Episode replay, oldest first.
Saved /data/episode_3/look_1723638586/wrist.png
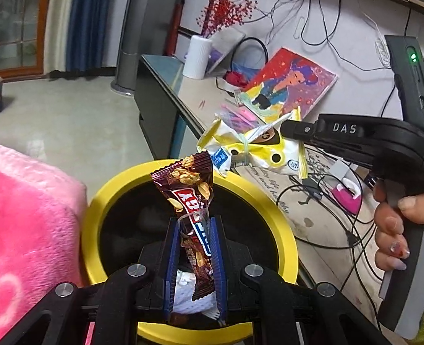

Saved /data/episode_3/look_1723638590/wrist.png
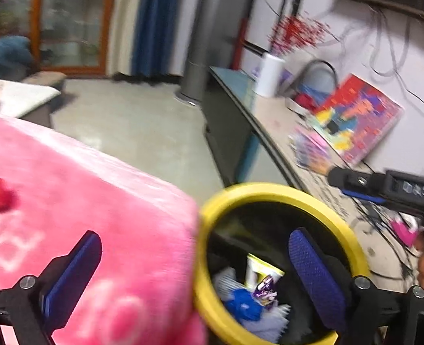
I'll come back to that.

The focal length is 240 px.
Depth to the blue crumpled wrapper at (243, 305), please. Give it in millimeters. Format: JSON {"estimate_mm": 362}
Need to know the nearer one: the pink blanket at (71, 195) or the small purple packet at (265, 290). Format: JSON {"estimate": "pink blanket"}
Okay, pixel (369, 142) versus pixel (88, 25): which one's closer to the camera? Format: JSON {"estimate": "pixel (369, 142)"}
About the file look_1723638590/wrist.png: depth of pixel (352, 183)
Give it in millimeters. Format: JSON {"estimate_mm": 179}
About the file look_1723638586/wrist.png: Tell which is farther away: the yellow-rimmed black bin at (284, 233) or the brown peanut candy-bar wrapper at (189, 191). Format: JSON {"estimate": "yellow-rimmed black bin"}
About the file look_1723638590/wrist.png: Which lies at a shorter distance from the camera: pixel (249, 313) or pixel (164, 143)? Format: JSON {"estimate": "pixel (249, 313)"}
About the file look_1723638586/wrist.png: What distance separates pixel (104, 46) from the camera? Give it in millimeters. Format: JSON {"estimate_mm": 1700}
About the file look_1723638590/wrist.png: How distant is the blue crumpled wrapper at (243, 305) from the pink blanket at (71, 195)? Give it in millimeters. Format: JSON {"estimate_mm": 329}
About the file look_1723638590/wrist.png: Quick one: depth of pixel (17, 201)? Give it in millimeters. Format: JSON {"estimate_mm": 177}
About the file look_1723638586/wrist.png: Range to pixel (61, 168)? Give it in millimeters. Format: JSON {"estimate_mm": 942}
